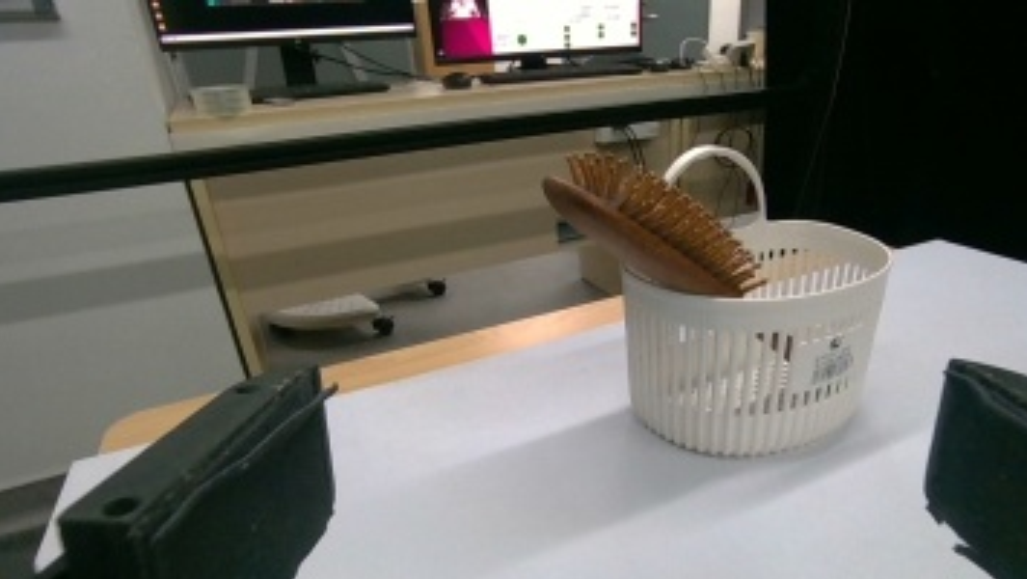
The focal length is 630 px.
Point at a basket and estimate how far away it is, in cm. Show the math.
Location: (747, 366)
Edges: (623, 278), (873, 340)
Apparent size = sqrt((873 - 623)**2 + (340 - 278)**2) = 258 px
True size ~ 14.3 cm
Depth = focal length * true size / apparent size = 630 * 14.3 / 258 = 34.9 cm
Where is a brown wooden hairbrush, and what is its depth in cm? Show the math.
Location: (623, 206)
Edges: (630, 264), (683, 191)
Apparent size = sqrt((683 - 630)**2 + (264 - 191)**2) = 90 px
True size ~ 4.4 cm
Depth = focal length * true size / apparent size = 630 * 4.4 / 90 = 30.8 cm
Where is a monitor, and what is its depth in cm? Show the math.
Location: (527, 33)
Edges: (432, 34), (640, 34)
Apparent size = 640 - 432 = 208 px
True size ~ 60.1 cm
Depth = focal length * true size / apparent size = 630 * 60.1 / 208 = 182.0 cm
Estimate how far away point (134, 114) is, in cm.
114.7
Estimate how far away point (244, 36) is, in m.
1.490
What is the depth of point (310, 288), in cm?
143.5
